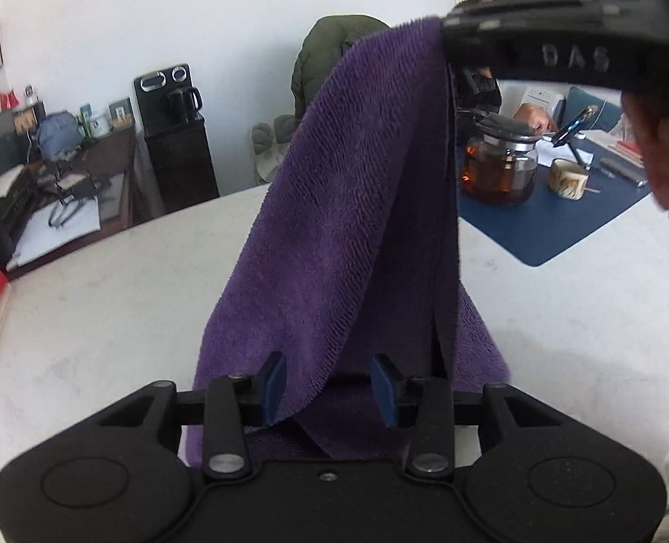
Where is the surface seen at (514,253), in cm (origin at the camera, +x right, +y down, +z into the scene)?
(23.3, -2.4, 40.2)

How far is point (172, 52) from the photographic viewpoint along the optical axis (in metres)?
1.361

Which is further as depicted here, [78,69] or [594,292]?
[78,69]

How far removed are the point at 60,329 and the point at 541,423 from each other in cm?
48.2

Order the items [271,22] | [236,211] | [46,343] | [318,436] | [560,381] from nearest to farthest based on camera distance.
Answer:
1. [318,436]
2. [560,381]
3. [46,343]
4. [236,211]
5. [271,22]

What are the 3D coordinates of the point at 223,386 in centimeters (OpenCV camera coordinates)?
(-3.3, 3.4, 9.3)

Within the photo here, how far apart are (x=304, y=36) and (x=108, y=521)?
2112mm

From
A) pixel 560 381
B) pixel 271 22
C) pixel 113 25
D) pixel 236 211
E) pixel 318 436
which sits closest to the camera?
pixel 318 436

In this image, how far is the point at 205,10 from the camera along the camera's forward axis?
1307mm

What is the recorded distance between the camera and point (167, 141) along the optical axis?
4.433ft

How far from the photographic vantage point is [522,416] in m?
0.077

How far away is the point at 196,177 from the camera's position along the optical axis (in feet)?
4.989

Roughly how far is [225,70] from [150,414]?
1.924 meters

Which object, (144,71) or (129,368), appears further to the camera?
(144,71)

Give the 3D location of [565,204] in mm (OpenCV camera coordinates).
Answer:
(412, -121, 503)

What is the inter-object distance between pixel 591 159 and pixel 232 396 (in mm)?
1015

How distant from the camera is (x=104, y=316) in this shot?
1.151 ft

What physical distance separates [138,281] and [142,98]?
1.446 meters

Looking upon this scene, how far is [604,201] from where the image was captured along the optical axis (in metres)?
0.526

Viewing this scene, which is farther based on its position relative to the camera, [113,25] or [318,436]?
[113,25]

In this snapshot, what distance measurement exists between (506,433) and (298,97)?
1.321 metres

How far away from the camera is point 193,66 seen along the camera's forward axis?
4.774 feet

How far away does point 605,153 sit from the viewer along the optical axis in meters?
0.772
